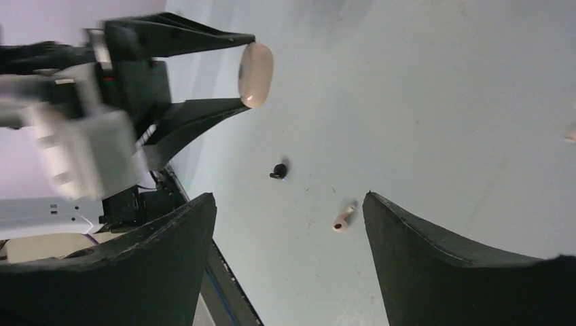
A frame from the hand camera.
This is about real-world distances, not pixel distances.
the spot at <424, 197> ↔ the spot at <349, 151> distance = 8.1 centimeters
the spot at <424, 197> camera distance = 23.3 centimeters
depth to the spot at <349, 151> = 28.4 centimeters
